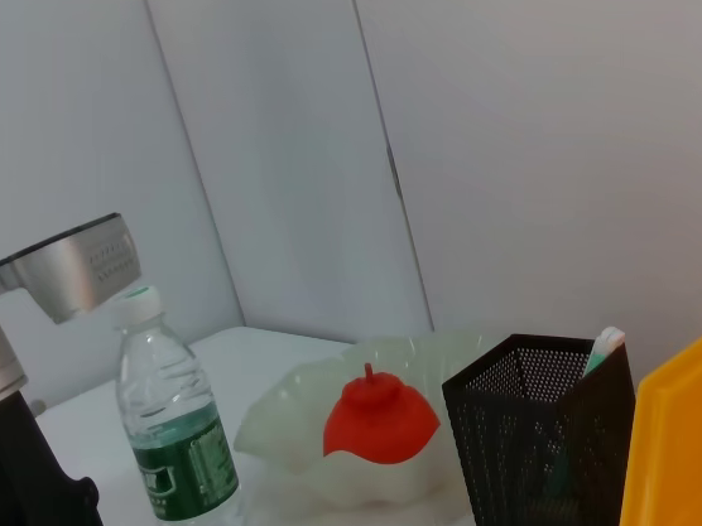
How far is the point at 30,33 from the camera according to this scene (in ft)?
2.912

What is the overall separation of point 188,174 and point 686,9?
2.295 feet

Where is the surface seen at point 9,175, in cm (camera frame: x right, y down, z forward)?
(-38.6, -9.9, 88.3)

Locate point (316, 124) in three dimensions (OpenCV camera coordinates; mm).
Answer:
(-35, -141, 774)

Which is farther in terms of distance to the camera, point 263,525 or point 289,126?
point 289,126

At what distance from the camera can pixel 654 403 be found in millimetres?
329

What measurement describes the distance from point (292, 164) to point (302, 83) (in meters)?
0.100

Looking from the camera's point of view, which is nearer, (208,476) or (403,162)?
(208,476)

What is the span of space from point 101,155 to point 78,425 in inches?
12.93

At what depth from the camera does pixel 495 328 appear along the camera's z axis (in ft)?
2.199

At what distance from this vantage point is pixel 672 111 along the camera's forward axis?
478 mm

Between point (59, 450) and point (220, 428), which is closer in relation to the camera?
point (220, 428)

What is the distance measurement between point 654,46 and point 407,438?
29.7cm

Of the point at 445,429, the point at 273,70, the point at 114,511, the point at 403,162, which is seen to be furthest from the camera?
the point at 273,70

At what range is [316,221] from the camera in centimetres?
83.5

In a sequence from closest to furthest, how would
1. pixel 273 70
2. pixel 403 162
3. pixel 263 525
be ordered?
pixel 263 525
pixel 403 162
pixel 273 70

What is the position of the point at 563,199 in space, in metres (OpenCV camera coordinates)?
(0.158, -0.047, 0.565)

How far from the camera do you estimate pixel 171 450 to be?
0.498 m

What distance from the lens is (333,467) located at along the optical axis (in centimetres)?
47.6

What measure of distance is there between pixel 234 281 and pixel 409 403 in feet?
1.827

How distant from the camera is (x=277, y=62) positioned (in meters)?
0.791

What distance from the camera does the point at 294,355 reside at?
2.836 ft

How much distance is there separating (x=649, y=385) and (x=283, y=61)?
1.822 feet
